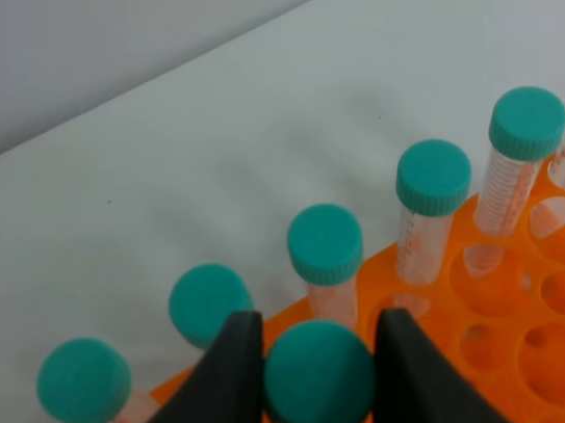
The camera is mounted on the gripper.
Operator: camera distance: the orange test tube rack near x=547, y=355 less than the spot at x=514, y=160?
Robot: nope
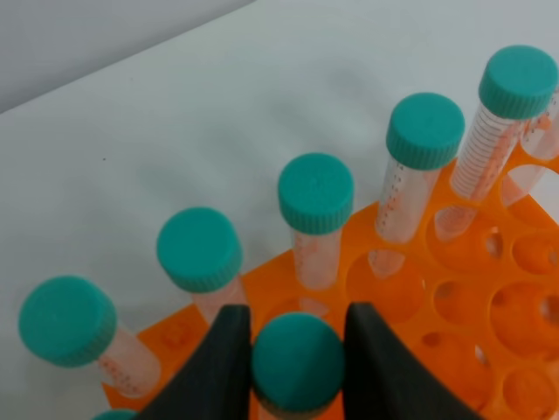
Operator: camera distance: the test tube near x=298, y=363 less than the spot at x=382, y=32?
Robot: yep
